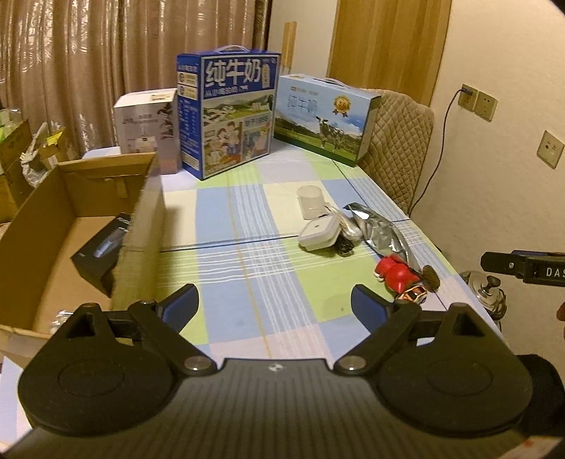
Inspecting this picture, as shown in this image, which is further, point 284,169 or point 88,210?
point 284,169

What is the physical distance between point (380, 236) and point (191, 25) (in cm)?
148.5

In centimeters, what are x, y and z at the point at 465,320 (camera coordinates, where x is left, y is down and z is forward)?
(-6.9, 3.5, 7.2)

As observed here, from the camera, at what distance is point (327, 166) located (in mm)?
691

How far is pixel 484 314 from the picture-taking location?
0.342 m

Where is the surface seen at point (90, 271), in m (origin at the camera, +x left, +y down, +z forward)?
(0.257, 0.067, 0.297)

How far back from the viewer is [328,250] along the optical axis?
449mm

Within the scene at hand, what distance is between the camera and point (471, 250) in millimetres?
808

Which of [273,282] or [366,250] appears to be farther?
[366,250]

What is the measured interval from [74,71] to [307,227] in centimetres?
161.8

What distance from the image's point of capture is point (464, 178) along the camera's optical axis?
0.804 m

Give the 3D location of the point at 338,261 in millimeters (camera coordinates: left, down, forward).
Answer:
(-105, 63, 432)

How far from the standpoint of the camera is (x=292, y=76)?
2.229ft

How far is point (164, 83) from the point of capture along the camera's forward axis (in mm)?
1278

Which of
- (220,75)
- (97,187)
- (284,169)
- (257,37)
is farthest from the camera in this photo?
(257,37)

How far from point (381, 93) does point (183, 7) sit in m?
1.189

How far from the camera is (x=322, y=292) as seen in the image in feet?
1.245

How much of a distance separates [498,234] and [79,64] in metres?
2.174

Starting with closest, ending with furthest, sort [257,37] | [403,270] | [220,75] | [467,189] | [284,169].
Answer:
1. [403,270]
2. [220,75]
3. [284,169]
4. [467,189]
5. [257,37]

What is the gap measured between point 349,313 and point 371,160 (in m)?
0.687

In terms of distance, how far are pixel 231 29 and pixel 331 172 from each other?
1.155m

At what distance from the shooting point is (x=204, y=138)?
517 mm

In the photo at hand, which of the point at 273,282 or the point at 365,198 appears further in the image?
the point at 365,198
